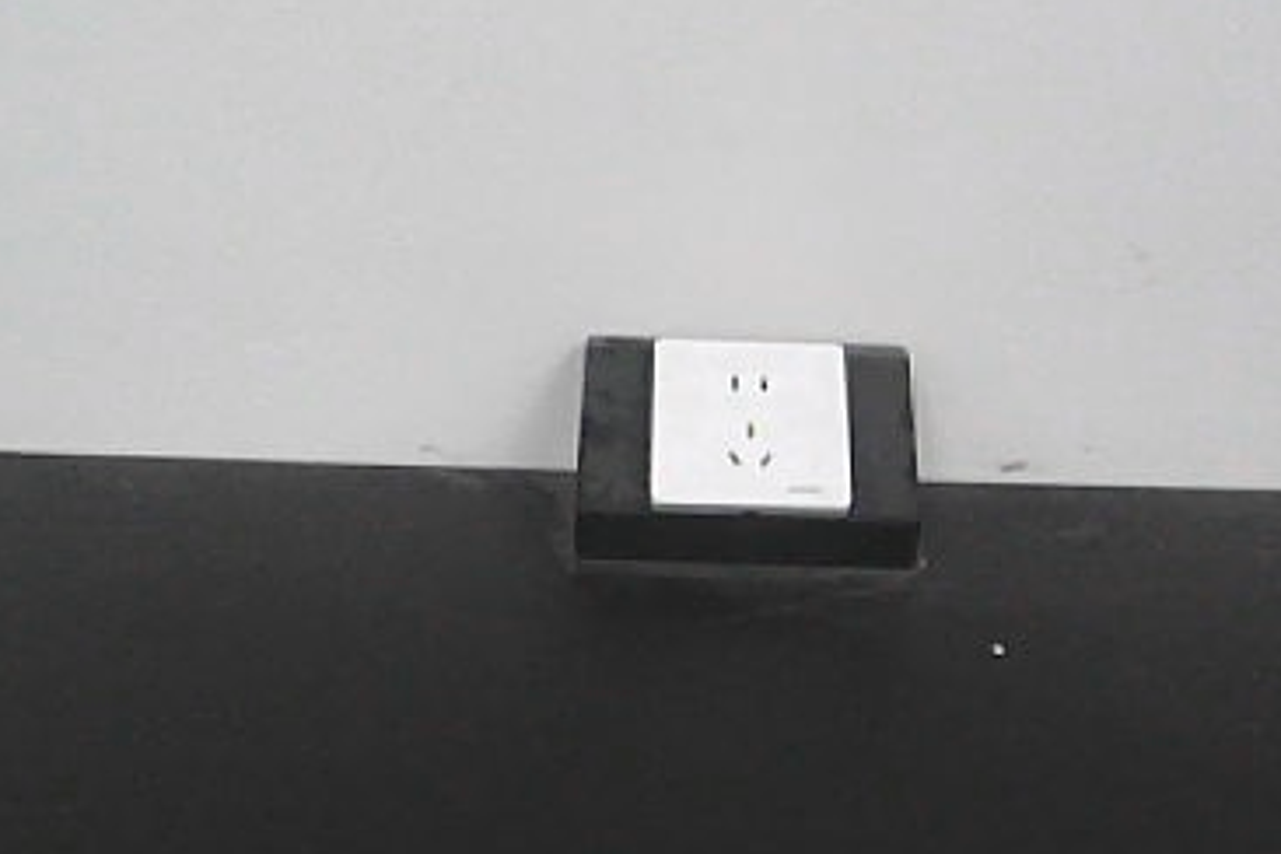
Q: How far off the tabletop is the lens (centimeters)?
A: 35.1 cm
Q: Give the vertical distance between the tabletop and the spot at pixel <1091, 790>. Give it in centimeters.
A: 0.0 cm
